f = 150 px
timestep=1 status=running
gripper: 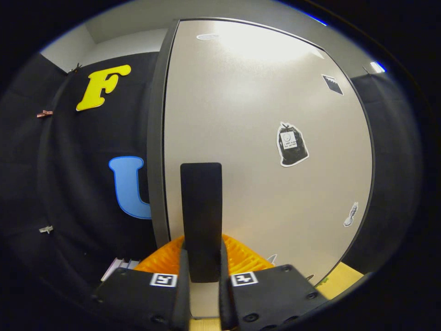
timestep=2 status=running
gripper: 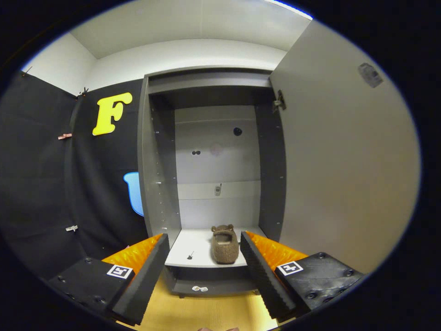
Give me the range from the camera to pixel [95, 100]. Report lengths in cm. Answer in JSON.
{"estimate_cm": 70.4}

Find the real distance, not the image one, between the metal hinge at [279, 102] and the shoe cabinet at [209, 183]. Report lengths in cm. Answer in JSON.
{"estimate_cm": 42.5}

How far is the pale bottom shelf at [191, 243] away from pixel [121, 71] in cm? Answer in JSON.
{"estimate_cm": 137.6}

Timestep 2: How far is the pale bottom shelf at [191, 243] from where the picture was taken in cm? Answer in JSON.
{"estimate_cm": 47.6}

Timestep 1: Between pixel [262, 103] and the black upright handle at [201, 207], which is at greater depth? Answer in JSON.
{"estimate": "pixel [262, 103]"}

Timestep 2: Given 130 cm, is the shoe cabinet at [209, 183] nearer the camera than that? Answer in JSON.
{"estimate": true}

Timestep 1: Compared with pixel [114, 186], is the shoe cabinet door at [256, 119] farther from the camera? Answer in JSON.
{"estimate": false}

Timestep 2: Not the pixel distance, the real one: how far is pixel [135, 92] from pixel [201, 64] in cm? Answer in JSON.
{"estimate_cm": 51.0}

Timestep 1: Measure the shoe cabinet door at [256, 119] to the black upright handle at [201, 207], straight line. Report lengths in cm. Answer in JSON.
{"estimate_cm": 11.1}

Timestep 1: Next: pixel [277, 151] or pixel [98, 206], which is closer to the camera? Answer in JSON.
{"estimate": "pixel [277, 151]"}

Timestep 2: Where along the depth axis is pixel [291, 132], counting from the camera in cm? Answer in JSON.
{"estimate_cm": 34.0}

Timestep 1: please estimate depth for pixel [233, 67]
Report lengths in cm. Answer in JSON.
{"estimate_cm": 14.3}

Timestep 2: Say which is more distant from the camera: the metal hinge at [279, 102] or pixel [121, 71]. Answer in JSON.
{"estimate": "pixel [121, 71]"}

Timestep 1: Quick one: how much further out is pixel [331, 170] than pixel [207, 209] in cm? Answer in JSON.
{"estimate_cm": 6.2}

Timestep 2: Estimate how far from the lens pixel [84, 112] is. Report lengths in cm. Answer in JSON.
{"estimate_cm": 68.3}

